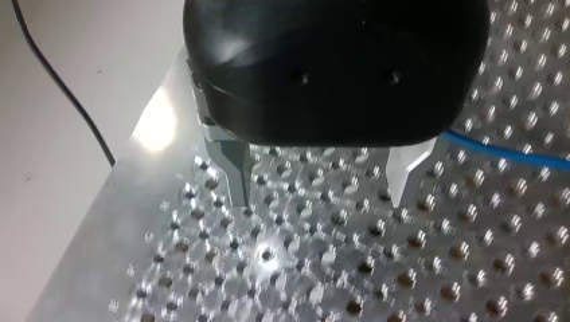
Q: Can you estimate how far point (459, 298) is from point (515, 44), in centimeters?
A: 15.3 cm
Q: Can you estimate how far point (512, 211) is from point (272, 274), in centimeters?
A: 12.4 cm
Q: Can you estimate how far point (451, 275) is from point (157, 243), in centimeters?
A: 15.7 cm
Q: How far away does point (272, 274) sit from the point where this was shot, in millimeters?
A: 213 mm
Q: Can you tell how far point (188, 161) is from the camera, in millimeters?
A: 256 mm
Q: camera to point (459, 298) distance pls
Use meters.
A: 0.190 m
